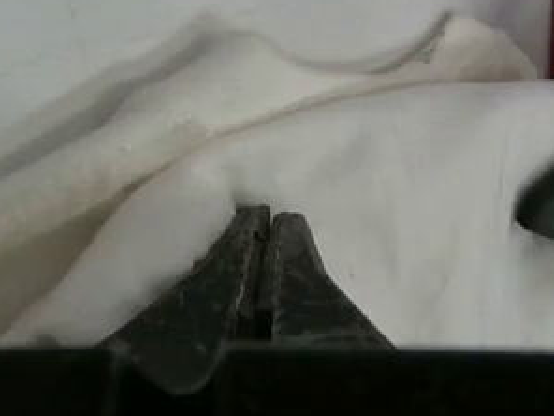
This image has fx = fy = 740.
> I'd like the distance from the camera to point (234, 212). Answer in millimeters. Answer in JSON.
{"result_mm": 143}
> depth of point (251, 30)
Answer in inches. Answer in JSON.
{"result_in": 6.4}
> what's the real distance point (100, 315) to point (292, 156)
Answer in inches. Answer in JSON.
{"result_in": 2.5}
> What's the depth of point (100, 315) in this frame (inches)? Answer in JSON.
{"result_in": 4.4}
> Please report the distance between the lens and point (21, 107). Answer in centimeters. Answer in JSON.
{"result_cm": 11.5}
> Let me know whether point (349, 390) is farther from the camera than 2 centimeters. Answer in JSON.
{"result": true}
